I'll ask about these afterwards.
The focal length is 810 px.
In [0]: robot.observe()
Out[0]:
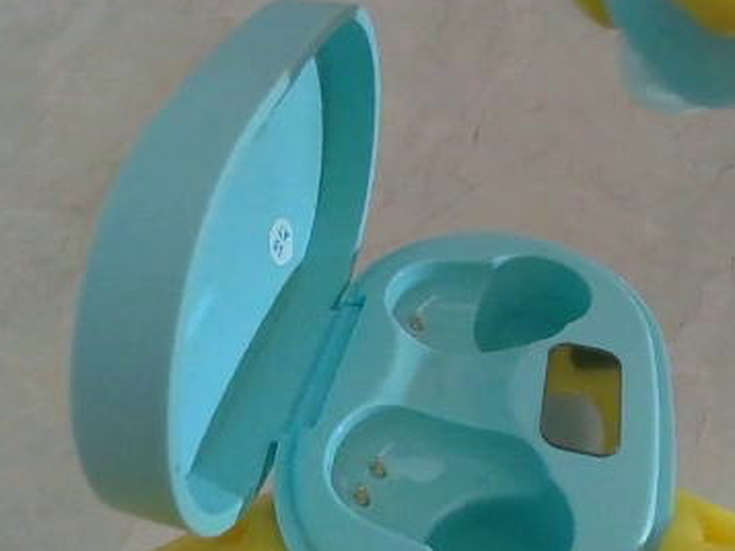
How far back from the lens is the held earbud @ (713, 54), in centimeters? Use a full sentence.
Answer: The distance between the camera and the held earbud @ (713, 54) comes out to 6.6 cm.
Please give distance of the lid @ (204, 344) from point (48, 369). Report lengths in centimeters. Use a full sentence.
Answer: Measured in 3D, the distance from the lid @ (204, 344) to point (48, 369) is 24.3 cm.
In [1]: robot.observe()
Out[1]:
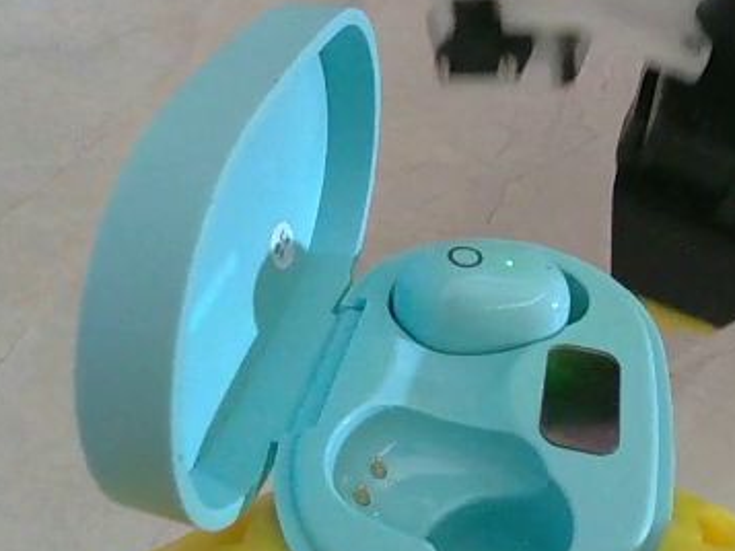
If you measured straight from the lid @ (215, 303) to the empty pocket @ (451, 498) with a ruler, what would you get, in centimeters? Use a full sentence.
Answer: A straight line from the lid @ (215, 303) to the empty pocket @ (451, 498) would be 3.1 cm long.
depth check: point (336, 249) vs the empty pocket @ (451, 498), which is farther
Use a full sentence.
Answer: Between point (336, 249) and the empty pocket @ (451, 498), the more distant from the lens is point (336, 249).
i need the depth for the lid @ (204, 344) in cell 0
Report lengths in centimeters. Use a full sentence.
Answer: Looking through the camera, the lid @ (204, 344) in cell 0 is about 8.2 cm away.
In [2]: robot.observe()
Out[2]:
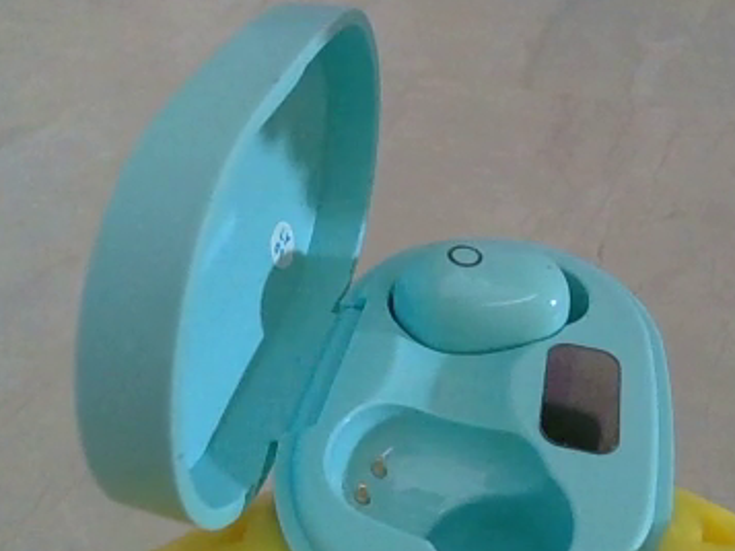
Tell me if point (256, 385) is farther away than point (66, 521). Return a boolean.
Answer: False
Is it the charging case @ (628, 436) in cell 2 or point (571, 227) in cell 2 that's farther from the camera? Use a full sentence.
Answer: Of the charging case @ (628, 436) in cell 2 and point (571, 227) in cell 2, the more remote from the camera is point (571, 227) in cell 2.
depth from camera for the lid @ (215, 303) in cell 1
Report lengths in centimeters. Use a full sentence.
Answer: Looking through the camera, the lid @ (215, 303) in cell 1 is about 8.4 cm away.
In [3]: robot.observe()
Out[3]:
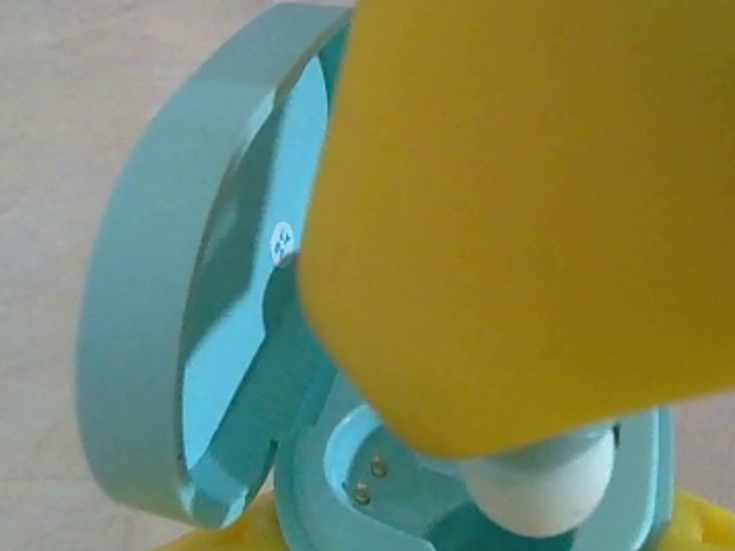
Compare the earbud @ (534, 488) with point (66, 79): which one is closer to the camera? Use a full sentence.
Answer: Of the earbud @ (534, 488) and point (66, 79), the one in front from the camera's view is the earbud @ (534, 488).
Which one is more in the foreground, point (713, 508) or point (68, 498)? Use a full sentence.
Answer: Comparing how far point (713, 508) and point (68, 498) are from the camera, the nearer is point (713, 508).
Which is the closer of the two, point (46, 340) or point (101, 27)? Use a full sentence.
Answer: Looking at point (46, 340) and point (101, 27), the camera sits closer to point (46, 340).
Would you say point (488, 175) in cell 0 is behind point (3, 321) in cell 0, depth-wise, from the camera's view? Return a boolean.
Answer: True
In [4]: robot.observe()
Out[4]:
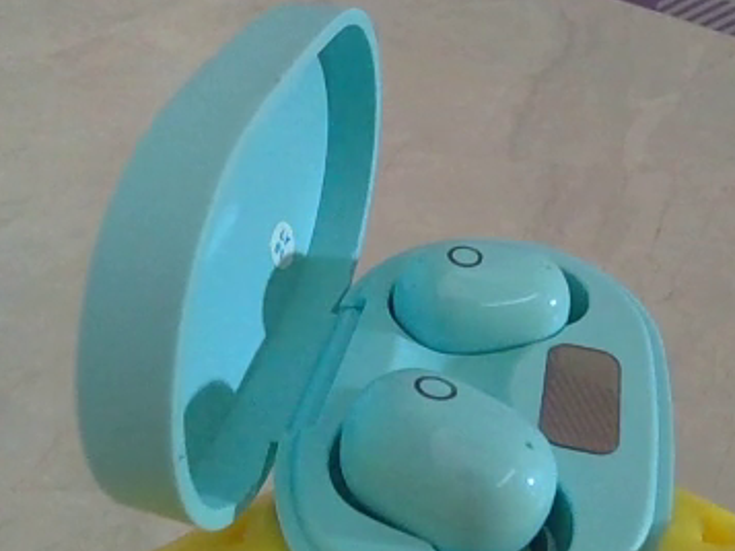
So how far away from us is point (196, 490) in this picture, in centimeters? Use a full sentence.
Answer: Seen from the camera, point (196, 490) lies at a depth of 7.5 cm.
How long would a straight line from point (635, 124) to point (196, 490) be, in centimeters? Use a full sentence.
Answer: The direct distance between point (635, 124) and point (196, 490) works out to 43.4 cm.
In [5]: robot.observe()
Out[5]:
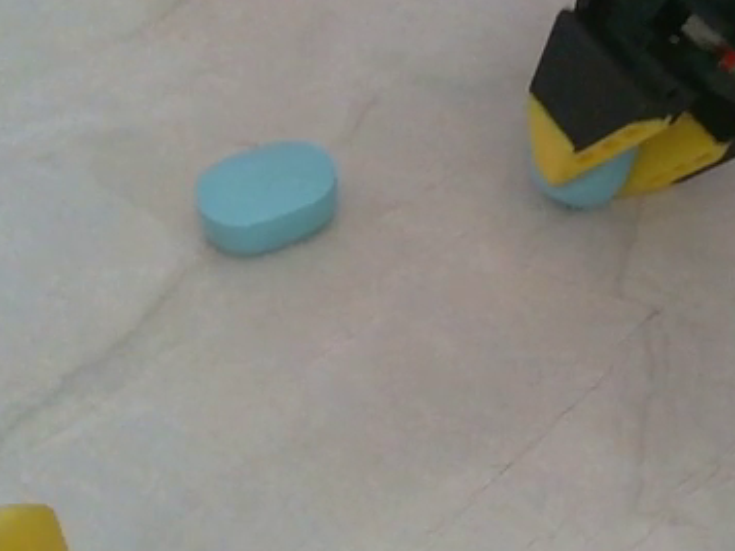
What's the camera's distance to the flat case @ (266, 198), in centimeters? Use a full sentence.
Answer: The distance between the camera and the flat case @ (266, 198) comes out to 33.8 cm.
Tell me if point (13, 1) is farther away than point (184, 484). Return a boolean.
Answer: True
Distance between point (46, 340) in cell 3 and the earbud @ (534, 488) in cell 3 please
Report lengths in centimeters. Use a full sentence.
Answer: Point (46, 340) in cell 3 and the earbud @ (534, 488) in cell 3 are 31.9 cm apart.
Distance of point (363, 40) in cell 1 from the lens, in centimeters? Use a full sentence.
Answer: Looking through the camera, point (363, 40) in cell 1 is about 9.2 cm away.
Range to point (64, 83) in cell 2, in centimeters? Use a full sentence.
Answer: Measured from the camera, point (64, 83) in cell 2 is 44.6 cm away.
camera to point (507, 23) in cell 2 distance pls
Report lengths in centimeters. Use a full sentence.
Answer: Point (507, 23) in cell 2 appears at a camera distance of 49.8 cm.
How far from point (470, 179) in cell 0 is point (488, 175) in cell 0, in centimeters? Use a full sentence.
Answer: The distance separating point (488, 175) in cell 0 and point (470, 179) in cell 0 is roughly 1.0 cm.
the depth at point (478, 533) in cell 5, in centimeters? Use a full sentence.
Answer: The camera is separated from point (478, 533) in cell 5 by 28.0 cm.
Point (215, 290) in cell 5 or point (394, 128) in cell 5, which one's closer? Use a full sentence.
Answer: Between point (215, 290) in cell 5 and point (394, 128) in cell 5, the nearer to the camera turns out to be point (215, 290) in cell 5.
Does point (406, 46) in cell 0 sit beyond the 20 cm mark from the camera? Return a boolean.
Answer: True
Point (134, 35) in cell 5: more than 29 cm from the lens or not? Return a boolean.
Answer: True
